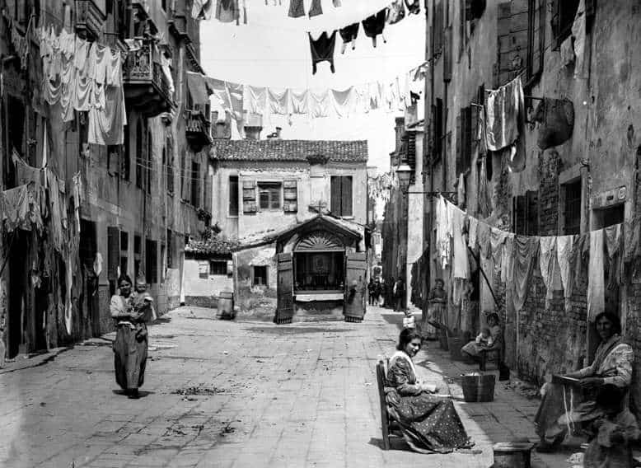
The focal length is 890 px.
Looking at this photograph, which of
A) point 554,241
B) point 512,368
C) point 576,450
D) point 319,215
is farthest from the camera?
point 319,215

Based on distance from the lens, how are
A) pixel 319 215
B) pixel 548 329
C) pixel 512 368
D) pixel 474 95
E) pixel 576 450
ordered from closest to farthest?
1. pixel 576 450
2. pixel 548 329
3. pixel 512 368
4. pixel 474 95
5. pixel 319 215

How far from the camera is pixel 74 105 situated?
1605 cm

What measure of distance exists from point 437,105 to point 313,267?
32.2ft

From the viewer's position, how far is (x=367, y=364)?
54.5 feet

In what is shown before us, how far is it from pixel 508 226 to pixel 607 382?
292 inches

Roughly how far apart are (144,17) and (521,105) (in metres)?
16.8

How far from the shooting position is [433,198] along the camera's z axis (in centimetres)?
2558

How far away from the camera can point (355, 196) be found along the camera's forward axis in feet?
144

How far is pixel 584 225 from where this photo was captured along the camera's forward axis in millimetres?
10258

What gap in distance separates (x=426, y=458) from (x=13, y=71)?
406 inches

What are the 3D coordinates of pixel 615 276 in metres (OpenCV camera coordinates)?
(2.83, 0.41, 8.49)

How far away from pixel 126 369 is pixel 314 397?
8.43ft

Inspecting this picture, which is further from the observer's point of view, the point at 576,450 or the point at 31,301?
the point at 31,301

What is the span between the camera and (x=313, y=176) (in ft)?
144

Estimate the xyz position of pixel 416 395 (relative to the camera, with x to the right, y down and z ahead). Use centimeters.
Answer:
(93, 157, 859)

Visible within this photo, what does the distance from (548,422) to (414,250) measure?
33.0 metres

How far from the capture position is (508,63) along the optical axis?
16.1 metres

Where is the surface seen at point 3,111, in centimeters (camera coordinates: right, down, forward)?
(-512, -198, 1435)

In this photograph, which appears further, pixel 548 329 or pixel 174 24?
pixel 174 24

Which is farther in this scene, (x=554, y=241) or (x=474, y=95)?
(x=474, y=95)

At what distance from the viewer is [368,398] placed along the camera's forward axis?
39.6 ft

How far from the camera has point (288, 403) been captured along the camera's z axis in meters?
11.6
